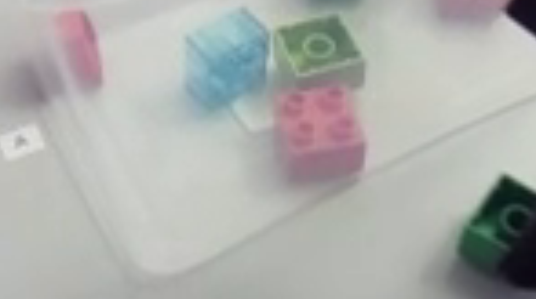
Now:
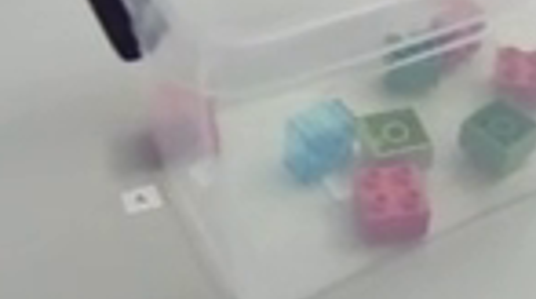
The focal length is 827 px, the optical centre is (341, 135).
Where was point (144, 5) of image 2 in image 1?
out of view
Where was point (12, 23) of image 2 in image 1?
out of view
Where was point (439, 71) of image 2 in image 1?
out of view
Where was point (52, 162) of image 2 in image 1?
out of view
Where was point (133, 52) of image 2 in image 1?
out of view
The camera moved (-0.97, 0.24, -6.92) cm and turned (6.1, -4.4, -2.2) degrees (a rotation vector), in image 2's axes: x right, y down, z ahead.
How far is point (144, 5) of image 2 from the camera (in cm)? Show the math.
In image 1: out of view, so can't triangulate
Depth ≈ 24.6 cm
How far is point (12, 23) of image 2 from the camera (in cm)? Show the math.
In image 1: out of view, so can't triangulate
Depth ≈ 51.5 cm
